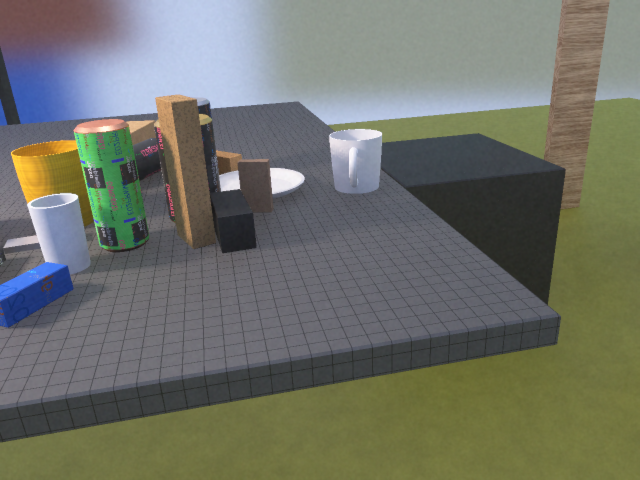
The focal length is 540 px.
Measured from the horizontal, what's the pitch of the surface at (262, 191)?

90°.

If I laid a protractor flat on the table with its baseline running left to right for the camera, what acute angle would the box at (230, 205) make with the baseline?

73°.

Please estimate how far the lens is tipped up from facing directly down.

67°.

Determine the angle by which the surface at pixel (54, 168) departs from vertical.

1°.

